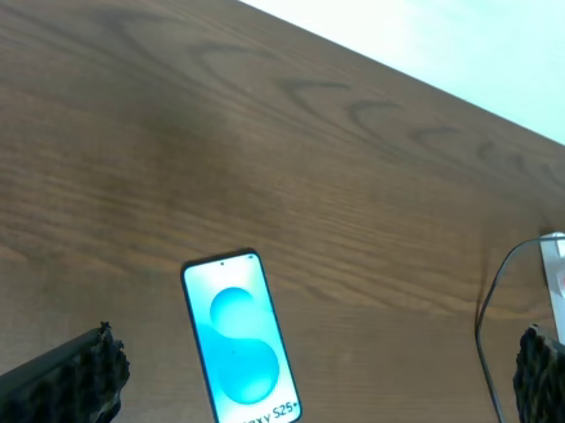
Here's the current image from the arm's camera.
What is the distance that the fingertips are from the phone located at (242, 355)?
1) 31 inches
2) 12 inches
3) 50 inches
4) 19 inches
2
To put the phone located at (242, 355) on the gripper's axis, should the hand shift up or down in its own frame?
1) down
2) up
1
